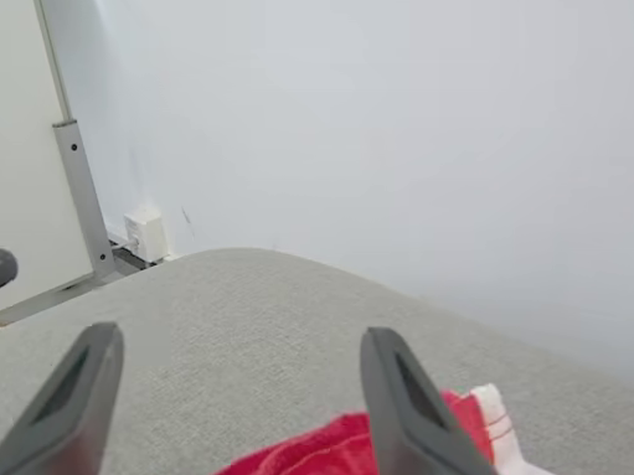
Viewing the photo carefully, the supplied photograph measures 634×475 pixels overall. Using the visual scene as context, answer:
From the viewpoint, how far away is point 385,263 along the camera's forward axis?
80.7 centimetres

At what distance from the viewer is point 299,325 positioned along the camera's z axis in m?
0.392

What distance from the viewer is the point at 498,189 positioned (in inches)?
25.61

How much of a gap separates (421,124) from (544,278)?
0.687 feet

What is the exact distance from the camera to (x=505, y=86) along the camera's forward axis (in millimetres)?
610

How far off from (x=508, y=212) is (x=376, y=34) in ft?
0.796

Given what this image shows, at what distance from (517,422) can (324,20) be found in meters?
0.589

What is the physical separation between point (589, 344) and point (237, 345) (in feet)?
1.347

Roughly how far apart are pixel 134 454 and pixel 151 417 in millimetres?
33

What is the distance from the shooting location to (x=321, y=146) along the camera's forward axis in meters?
0.817

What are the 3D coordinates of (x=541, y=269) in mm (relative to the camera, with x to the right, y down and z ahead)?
(226, 34, 645)

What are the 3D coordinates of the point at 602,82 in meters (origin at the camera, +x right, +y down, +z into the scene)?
(0.234, -0.128, 0.544)

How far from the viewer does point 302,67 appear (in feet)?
2.609

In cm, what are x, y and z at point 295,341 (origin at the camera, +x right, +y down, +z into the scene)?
(-1.4, 6.4, 37.2)

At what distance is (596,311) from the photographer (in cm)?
61.6

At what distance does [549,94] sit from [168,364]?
1.383 feet

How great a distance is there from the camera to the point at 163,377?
352 mm

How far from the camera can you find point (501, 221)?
661 mm
